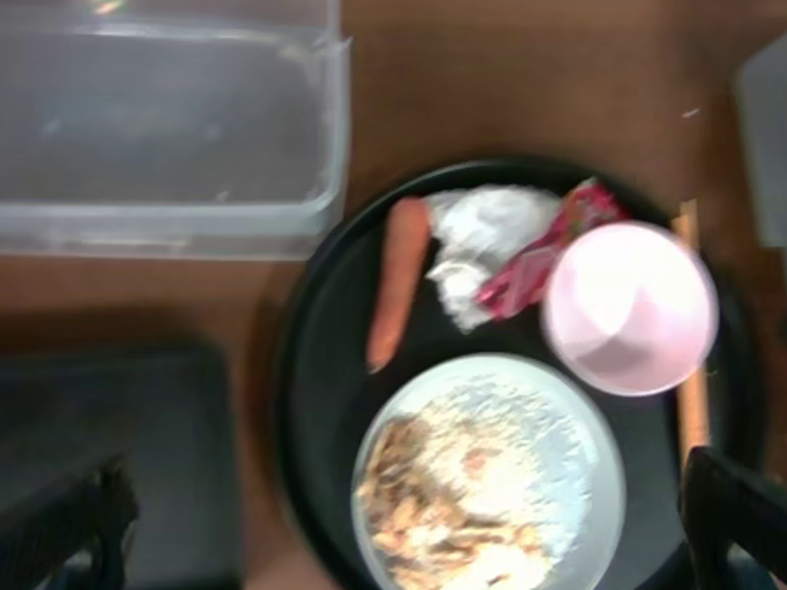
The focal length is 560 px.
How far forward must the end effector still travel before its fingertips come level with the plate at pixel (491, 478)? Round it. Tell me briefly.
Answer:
Approximately 22 cm.
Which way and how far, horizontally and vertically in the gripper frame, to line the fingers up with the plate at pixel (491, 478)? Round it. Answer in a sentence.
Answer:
You'd move 5 cm right and 22 cm down.
